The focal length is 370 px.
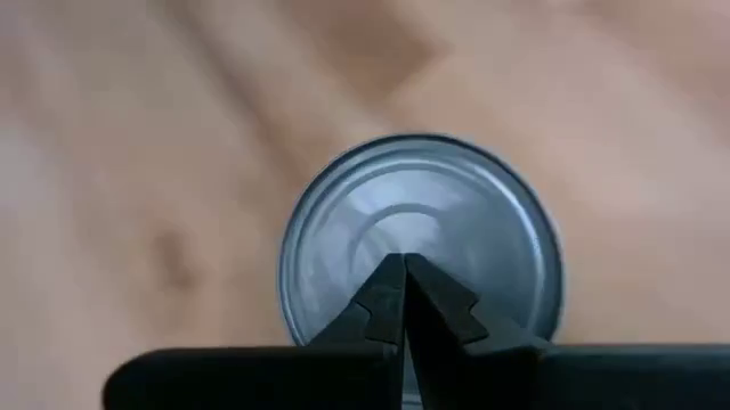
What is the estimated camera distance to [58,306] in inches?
7.13

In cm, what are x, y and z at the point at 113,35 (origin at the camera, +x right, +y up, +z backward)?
(-14.1, 9.2, -19.9)

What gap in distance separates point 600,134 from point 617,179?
0.017 meters

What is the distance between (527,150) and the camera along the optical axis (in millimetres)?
137

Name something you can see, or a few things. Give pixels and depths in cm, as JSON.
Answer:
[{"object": "lid", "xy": [421, 232], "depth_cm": 13.9}]

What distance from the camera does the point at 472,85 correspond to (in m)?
0.145

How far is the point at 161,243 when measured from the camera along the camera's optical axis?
0.171 meters

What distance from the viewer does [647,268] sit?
12.2cm

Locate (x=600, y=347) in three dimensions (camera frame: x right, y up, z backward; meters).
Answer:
(0.022, -0.014, -0.035)

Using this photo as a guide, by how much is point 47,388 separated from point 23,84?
168 mm

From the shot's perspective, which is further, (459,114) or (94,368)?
(94,368)

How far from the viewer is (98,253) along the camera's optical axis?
18.0 cm

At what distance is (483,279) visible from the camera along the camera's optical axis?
13.2 cm

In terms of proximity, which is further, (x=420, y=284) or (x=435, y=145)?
(x=435, y=145)

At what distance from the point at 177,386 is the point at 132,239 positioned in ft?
0.557

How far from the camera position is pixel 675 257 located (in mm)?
120

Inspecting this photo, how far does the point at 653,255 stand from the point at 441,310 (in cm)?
9.6

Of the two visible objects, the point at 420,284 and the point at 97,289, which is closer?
the point at 420,284
